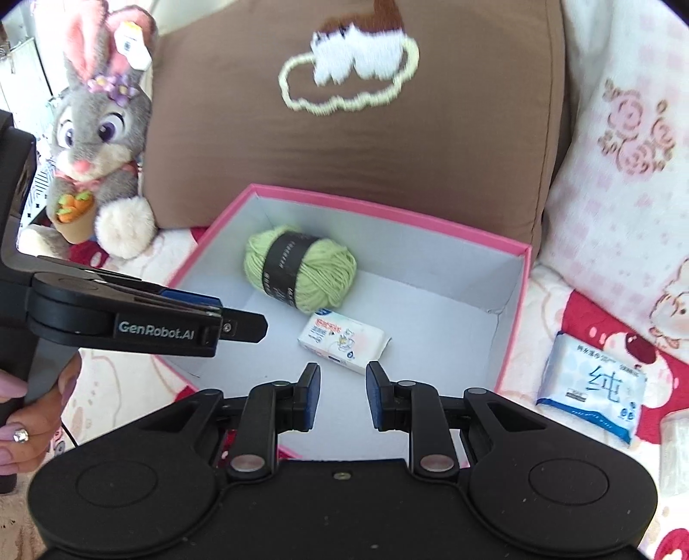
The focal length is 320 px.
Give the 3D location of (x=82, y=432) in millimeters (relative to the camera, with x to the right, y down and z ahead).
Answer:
(-356, 184, 306)

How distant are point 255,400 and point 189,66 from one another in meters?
0.489

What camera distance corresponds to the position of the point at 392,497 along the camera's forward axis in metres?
0.049

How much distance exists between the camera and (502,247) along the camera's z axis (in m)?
0.227

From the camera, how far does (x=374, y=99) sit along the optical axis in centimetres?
23.7

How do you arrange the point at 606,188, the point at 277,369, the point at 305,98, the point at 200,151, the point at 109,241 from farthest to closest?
the point at 109,241, the point at 200,151, the point at 277,369, the point at 305,98, the point at 606,188

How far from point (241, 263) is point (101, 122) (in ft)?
1.200

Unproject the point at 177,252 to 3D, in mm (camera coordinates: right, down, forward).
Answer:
(-262, -74, 464)

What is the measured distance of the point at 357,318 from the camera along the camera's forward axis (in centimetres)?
33.4

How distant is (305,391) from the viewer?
10.0cm

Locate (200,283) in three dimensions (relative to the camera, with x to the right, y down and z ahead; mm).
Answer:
(-144, -15, 307)

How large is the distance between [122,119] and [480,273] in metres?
0.572

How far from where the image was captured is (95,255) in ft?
1.677

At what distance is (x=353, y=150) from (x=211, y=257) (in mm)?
177

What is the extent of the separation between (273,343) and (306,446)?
0.118 metres

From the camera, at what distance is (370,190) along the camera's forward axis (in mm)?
297

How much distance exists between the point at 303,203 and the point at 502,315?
0.735 feet

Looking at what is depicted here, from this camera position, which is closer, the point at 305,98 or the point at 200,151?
the point at 305,98

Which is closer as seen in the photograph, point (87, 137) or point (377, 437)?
point (377, 437)

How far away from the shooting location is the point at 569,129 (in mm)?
216

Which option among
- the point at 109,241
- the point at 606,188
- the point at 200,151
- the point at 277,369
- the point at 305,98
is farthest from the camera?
the point at 109,241

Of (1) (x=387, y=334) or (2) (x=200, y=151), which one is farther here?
(2) (x=200, y=151)

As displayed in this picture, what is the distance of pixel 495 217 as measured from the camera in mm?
265
